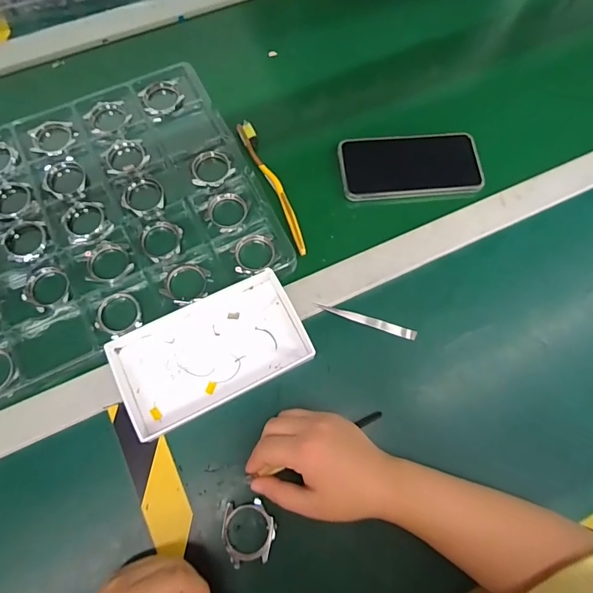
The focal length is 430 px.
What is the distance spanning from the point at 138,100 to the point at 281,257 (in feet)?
0.877

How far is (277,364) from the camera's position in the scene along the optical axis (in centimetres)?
42.4

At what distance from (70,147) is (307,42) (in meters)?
0.485

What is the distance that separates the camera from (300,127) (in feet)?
2.892

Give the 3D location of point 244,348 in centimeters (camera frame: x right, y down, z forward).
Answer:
(-5.2, 5.2, 42.9)

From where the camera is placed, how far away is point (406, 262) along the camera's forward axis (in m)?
0.467

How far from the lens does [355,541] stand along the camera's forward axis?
1.292ft

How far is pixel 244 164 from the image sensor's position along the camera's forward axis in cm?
49.9

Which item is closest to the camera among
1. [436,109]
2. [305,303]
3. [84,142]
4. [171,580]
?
[171,580]

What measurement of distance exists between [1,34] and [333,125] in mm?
570

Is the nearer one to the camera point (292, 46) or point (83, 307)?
point (83, 307)

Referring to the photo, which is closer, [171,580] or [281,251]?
[171,580]

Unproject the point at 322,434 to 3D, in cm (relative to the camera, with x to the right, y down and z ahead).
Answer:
(2.1, 11.2, 34.8)

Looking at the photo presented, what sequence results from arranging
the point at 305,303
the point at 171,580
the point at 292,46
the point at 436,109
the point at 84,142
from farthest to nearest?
the point at 436,109 → the point at 292,46 → the point at 84,142 → the point at 305,303 → the point at 171,580

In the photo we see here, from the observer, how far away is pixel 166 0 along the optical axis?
578 millimetres

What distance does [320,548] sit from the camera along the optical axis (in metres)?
0.393

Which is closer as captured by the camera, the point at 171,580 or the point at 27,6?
the point at 171,580

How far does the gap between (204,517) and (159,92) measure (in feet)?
1.588

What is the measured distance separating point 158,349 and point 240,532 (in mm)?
186

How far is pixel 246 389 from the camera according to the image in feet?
1.369

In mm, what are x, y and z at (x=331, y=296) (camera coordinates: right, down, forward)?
(37, 0, 453)

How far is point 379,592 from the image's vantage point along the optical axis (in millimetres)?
378

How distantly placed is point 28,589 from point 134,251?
12.98 inches
